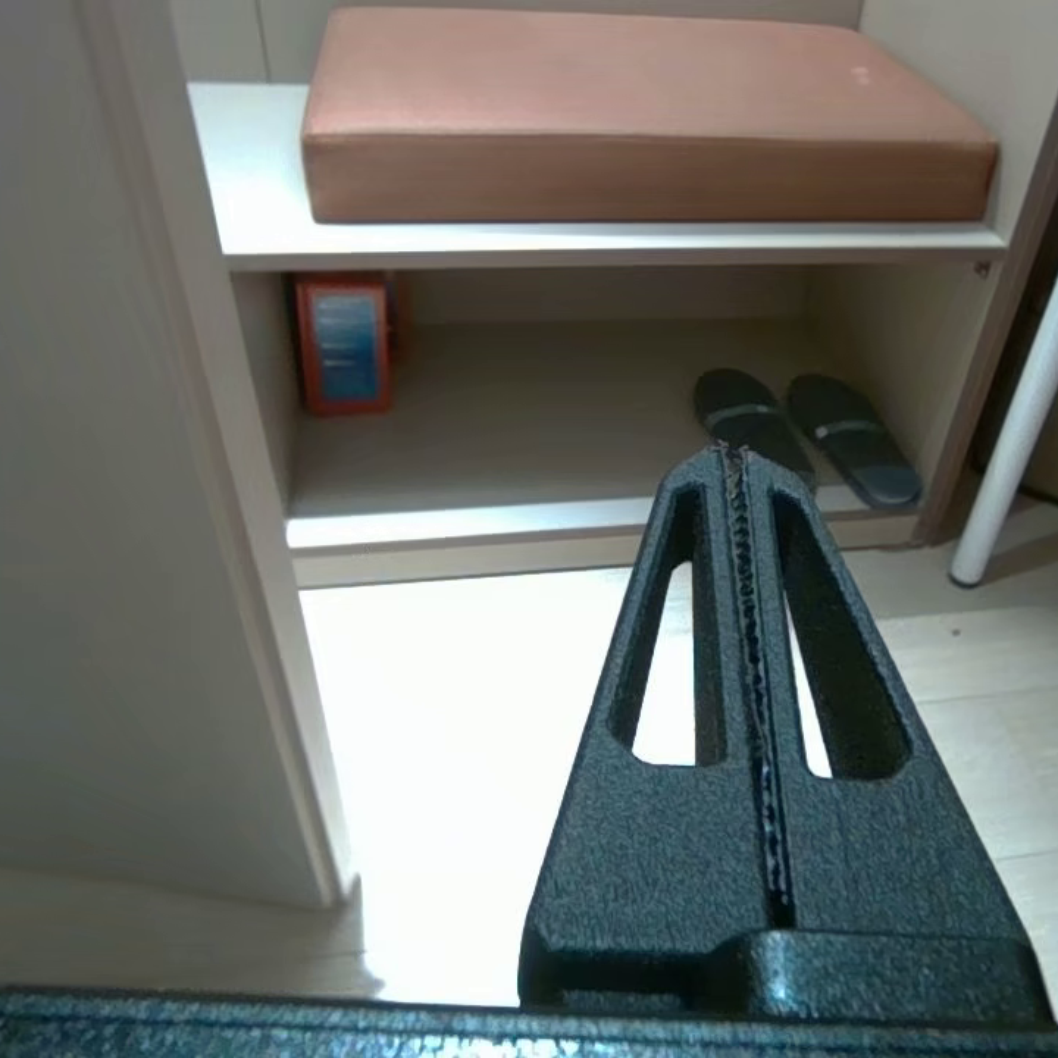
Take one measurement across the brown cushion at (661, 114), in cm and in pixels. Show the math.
True size ≈ 69.3 cm
Endpoints: (306, 114), (969, 114)
Size in the image = 969 - 306 = 663 px
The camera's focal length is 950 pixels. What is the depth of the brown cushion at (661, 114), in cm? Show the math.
Distance from the camera = focal length × true size / size in the image = 950 × 69.3 / 663 = 99.3 cm
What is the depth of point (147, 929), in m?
0.817
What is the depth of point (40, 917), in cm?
81.8
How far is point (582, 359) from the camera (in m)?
1.402
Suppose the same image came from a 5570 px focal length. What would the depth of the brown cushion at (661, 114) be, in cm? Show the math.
Distance from the camera = focal length × true size / size in the image = 5570 × 69.3 / 663 = 582.2 cm
